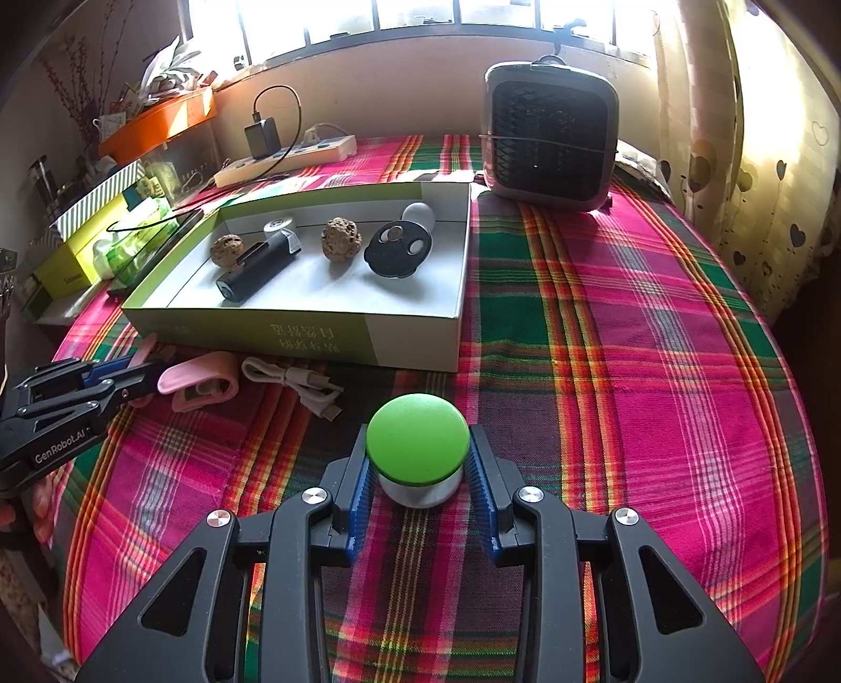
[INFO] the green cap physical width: 33 mm.
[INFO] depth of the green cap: 101 mm.
